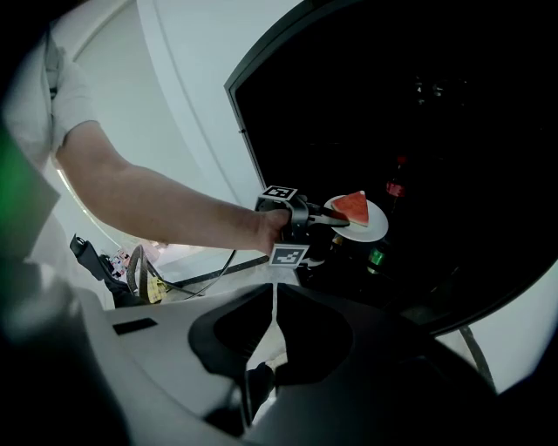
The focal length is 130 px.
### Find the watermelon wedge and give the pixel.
(x=352, y=206)

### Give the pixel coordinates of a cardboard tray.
Can't see any cardboard tray

